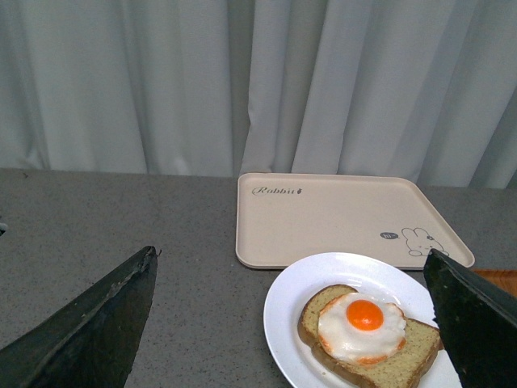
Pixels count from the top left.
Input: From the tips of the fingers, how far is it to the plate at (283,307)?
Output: Approx. 12.1 inches
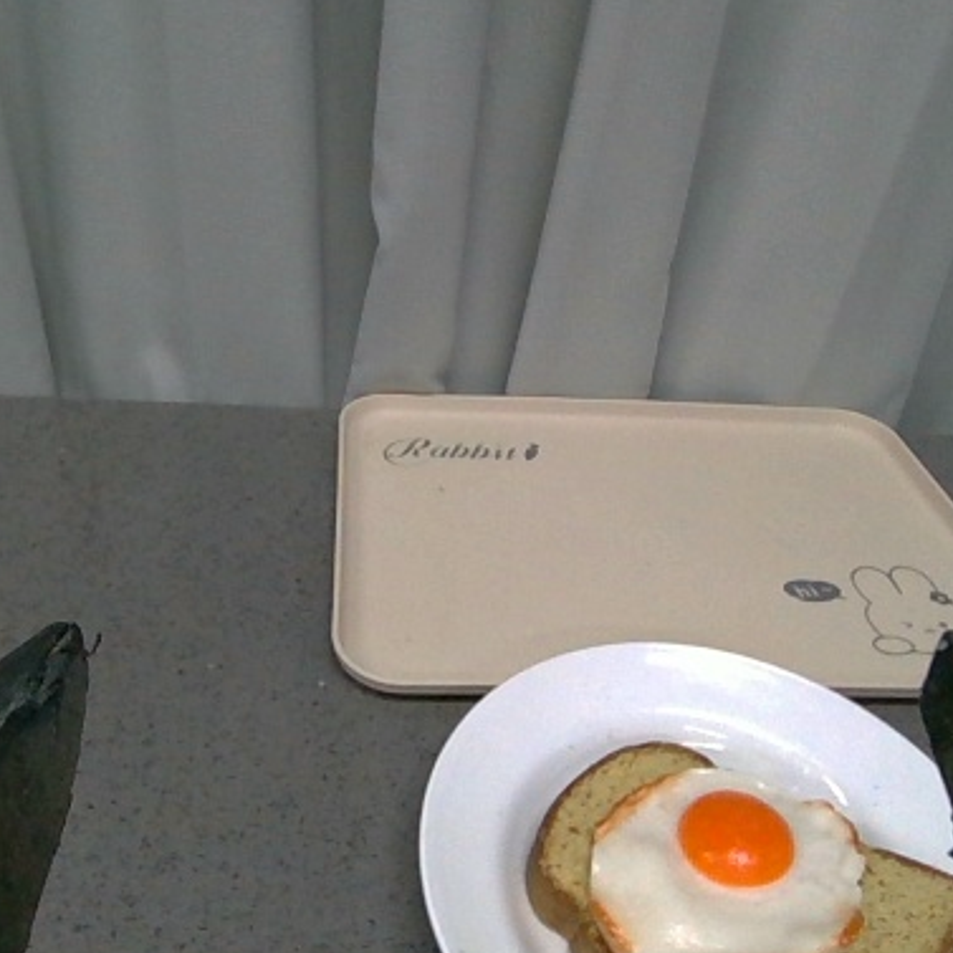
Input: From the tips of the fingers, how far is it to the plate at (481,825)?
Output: Approx. 12.0 inches
